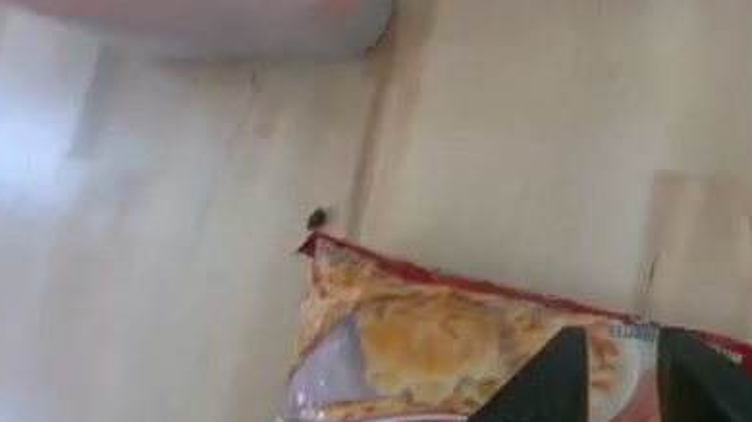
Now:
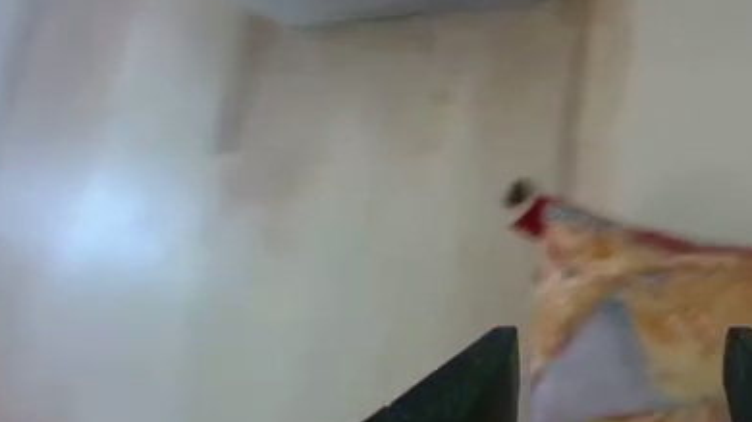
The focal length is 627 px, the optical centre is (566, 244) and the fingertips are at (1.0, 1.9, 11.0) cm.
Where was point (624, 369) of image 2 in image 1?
[351, 369]
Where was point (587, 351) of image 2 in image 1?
[327, 354]
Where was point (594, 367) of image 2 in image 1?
[331, 366]
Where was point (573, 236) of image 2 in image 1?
[331, 267]
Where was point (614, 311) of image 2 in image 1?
[348, 326]
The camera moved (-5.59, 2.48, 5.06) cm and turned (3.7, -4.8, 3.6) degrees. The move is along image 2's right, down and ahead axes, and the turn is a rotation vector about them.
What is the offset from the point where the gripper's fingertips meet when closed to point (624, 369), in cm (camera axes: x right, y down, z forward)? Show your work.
Match in image 1: (351, 369)
Lens distortion: small
Without the rotation = (351, 369) rotated by (-3.7, 4.8, -3.6) degrees = (415, 420)
Parallax in x = 415 − 624 = -209 px
Pixels from centre = 415 − 566 = -151 px
Depth = (focal length × move right − pixels from centre × move ahead) / parallax = (627 × (-5.59) − (-151) × 5.06) / (-209) = (-3504.93 − (-764.06)) / (-209) = -2740.87 / (-209) = 13.1 cm
Right of the camera = (x − centre x) × depth / focal length = (624 − 566) × 13.1 / 627 = 1.2 cm
Down from the camera = (y − centre y) × depth / focal length = (369 − 244) × 13.1 / 627 = 2.6 cm
Offset = (right, down, depth) − fingertips = (1.2, 2.6, 13.1) − (1.0, 1.9, 11.0) = (0.2, 0.7, 2.1) cm
Between the fingers? no
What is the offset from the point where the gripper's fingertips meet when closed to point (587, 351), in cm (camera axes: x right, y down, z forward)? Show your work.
Match in image 1: (327, 354)
Lens distortion: small
Without the rotation = (327, 354) rotated by (-3.7, 4.8, -3.6) degrees = (391, 406)
Parallax in x = 391 − 587 = -196 px
Pixels from centre = 391 − 566 = -175 px
Depth = (focal length × move right − pixels from centre × move ahead) / parallax = (627 × (-5.59) − (-175) × 5.06) / (-196) = (-3504.93 − (-885.5)) / (-196) = -2619.43 / (-196) = 13.4 cm
Right of the camera = (x − centre x) × depth / focal length = (587 − 566) × 13.4 / 627 = 0.4 cm
Down from the camera = (y − centre y) × depth / focal length = (351 − 244) × 13.4 / 627 = 2.3 cm
Offset = (right, down, depth) − fingertips = (0.4, 2.3, 13.4) − (1.0, 1.9, 11.0) = (-0.6, 0.4, 2.4) cm
Between the fingers? no
